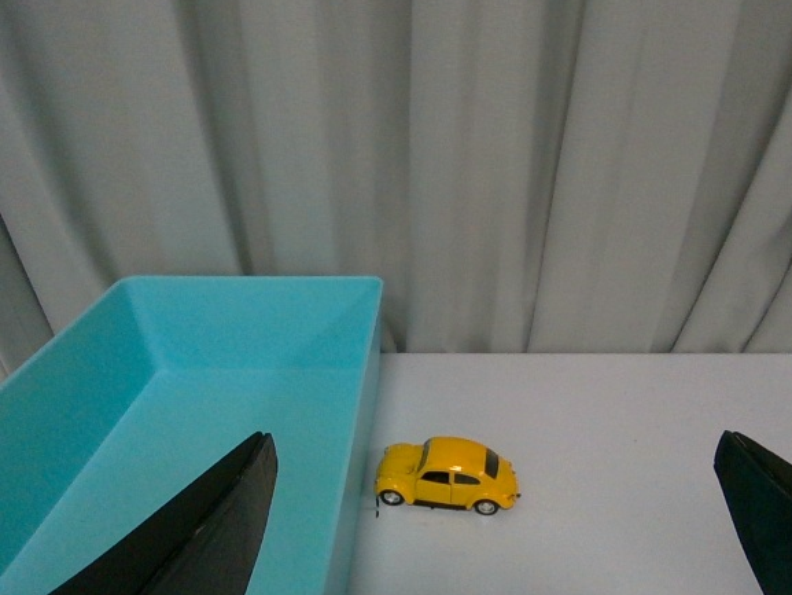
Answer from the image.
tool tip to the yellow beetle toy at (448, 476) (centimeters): 30
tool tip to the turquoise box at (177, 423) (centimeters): 45
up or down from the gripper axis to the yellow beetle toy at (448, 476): down
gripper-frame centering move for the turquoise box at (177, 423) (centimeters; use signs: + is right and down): (-24, 25)
